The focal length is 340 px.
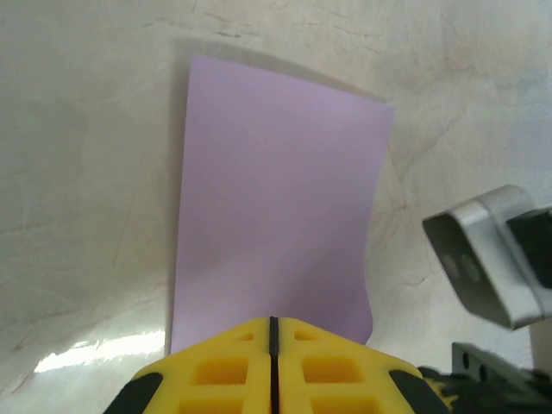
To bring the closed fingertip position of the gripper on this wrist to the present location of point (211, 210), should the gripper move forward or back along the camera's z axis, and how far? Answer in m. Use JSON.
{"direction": "forward", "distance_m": 0.024}

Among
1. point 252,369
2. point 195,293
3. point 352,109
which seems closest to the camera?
point 252,369

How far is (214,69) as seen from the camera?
0.110 metres

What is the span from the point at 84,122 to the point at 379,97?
0.125m

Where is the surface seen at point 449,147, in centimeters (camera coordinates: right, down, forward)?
(10.7, -3.6, 20.1)

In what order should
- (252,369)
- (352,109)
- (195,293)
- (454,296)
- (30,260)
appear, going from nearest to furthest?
(252,369)
(30,260)
(195,293)
(352,109)
(454,296)

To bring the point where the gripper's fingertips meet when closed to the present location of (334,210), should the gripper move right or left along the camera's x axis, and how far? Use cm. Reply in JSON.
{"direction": "right", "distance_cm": 2.7}

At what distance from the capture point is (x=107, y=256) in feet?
0.327

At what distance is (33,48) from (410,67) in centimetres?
15.7

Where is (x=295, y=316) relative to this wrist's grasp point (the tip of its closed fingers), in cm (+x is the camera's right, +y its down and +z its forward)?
(1.0, 1.3, 5.6)

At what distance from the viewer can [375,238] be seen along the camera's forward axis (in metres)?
0.173

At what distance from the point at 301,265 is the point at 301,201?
2.8 cm

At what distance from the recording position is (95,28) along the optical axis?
0.292ft

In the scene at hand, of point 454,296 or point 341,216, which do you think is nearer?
point 341,216

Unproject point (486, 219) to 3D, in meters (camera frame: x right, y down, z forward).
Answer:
(0.065, 0.003, 0.102)

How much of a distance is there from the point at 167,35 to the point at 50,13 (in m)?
0.029

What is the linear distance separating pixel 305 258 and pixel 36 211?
0.099m

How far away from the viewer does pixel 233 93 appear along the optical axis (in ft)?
0.376

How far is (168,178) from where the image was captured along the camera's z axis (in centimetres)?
10.7

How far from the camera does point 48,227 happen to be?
9.0cm

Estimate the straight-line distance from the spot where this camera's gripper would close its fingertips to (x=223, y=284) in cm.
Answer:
3.7

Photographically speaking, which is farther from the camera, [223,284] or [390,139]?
[390,139]

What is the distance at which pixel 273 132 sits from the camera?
0.416ft

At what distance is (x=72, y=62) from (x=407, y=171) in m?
0.156

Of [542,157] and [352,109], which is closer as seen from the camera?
[352,109]

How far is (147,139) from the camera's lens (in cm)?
10.1

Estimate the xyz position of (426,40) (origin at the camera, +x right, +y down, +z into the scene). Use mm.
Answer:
(79, -85, 171)
